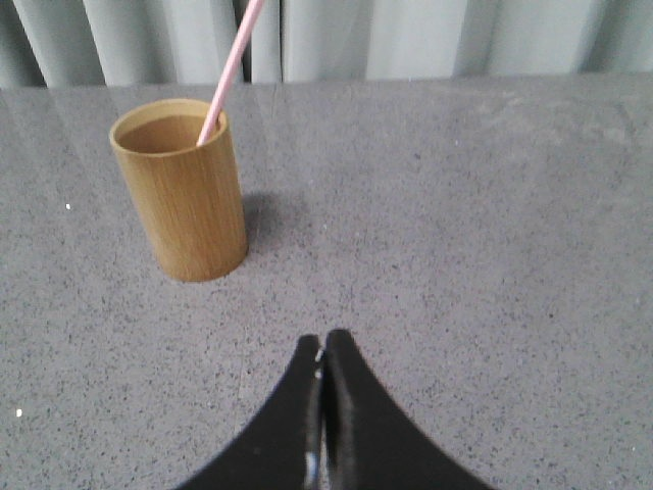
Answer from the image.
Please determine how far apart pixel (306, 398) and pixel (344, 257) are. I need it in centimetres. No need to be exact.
36 cm

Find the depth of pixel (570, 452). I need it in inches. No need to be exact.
12 in

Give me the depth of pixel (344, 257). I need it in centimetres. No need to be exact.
44 cm

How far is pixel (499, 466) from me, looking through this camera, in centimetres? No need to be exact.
31 cm

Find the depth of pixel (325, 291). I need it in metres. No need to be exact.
0.41 m

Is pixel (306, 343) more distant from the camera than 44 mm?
yes

